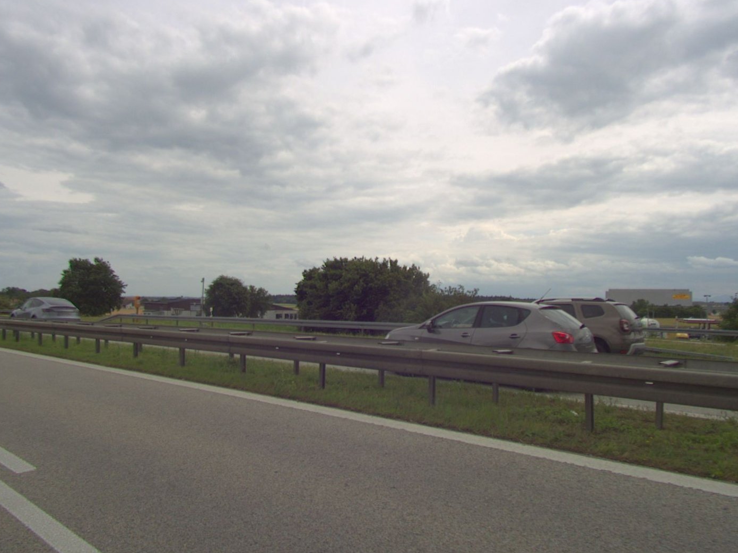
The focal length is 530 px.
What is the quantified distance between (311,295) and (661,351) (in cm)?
3819

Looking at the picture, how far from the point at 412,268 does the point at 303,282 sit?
8.91 metres

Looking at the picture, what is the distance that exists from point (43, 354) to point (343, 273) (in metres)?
26.9

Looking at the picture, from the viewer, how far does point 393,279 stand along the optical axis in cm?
3654

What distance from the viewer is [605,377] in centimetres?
533

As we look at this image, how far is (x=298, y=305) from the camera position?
146 ft

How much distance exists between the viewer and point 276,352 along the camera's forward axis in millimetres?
8205

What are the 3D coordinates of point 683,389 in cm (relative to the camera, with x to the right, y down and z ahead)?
(282, 99, 486)

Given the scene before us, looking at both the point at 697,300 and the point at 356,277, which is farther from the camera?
the point at 356,277

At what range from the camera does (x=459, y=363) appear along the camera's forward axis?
629 cm

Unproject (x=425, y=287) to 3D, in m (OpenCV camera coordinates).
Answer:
(4.04, 0.75, 38.57)

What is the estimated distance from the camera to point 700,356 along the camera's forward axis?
7044 millimetres

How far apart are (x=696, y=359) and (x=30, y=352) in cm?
1500

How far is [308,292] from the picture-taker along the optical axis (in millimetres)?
45279

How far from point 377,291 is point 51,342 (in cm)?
2225

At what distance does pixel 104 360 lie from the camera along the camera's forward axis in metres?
11.5

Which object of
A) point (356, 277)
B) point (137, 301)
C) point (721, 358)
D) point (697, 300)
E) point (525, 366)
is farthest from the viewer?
point (137, 301)

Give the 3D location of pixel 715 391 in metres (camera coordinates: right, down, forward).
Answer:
(3.02, 0.97, 4.73)

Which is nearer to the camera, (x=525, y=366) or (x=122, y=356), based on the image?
(x=525, y=366)

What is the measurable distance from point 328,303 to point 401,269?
6072 mm

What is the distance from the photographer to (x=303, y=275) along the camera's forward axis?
45832 millimetres

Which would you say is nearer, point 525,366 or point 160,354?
point 525,366

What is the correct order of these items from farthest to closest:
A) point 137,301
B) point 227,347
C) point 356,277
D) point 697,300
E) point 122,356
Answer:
point 137,301, point 356,277, point 122,356, point 697,300, point 227,347
